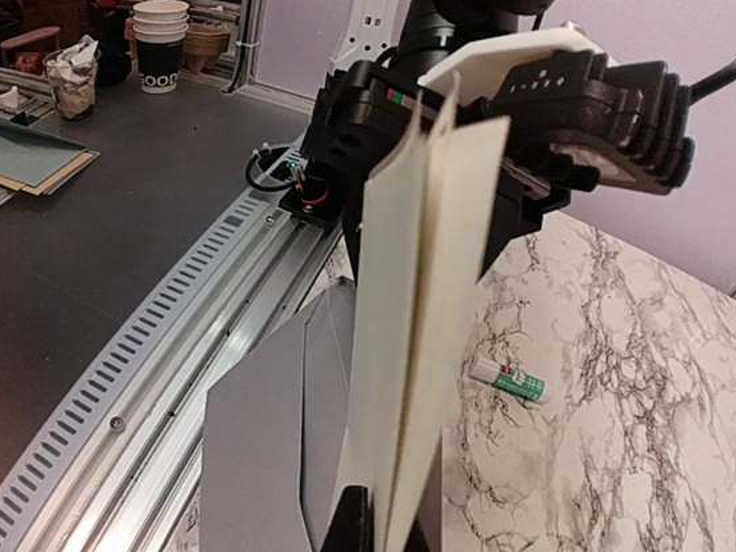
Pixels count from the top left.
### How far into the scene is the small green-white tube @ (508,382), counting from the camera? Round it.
0.40 m.

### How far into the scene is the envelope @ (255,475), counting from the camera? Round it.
0.19 m.

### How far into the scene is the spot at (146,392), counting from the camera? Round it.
0.32 m.

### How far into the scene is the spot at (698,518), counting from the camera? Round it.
0.34 m.

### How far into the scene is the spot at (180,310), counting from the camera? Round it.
0.38 m.

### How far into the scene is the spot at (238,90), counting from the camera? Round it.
0.72 m.

